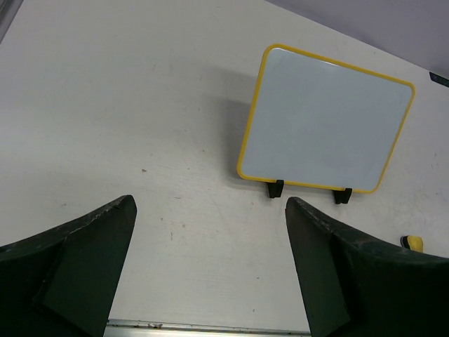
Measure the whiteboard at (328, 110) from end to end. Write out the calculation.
Physical size: about 20.6 cm
Opposite edges: (306, 185), (342, 63)
Size in pixels = sqrt((342 - 306)^2 + (185 - 63)^2) = 127 px
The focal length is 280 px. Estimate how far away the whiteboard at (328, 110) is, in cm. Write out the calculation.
Depth = focal length * physical size / size in pixels = 280 * 20.6 / 127 = 45.4 cm
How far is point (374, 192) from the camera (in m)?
0.572
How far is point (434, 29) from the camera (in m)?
0.685
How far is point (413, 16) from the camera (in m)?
0.658
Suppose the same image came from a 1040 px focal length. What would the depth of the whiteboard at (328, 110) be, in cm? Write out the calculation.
Depth = focal length * physical size / size in pixels = 1040 * 20.6 / 127 = 168.7 cm
